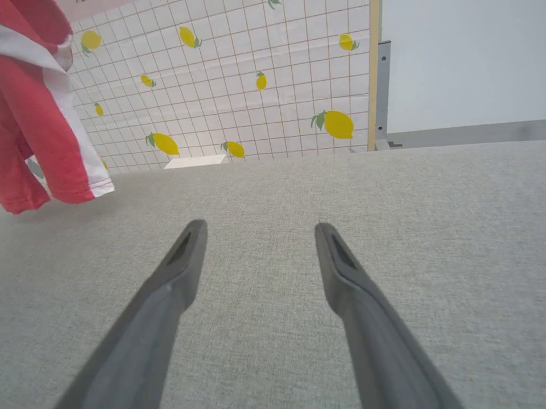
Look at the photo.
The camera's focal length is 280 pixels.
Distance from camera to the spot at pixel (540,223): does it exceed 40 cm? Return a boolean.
false

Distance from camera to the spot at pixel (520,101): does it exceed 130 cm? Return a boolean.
false

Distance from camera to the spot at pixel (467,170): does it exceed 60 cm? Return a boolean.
false

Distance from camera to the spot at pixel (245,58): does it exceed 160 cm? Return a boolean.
false

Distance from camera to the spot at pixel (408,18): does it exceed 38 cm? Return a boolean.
true

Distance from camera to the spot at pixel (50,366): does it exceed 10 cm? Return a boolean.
true

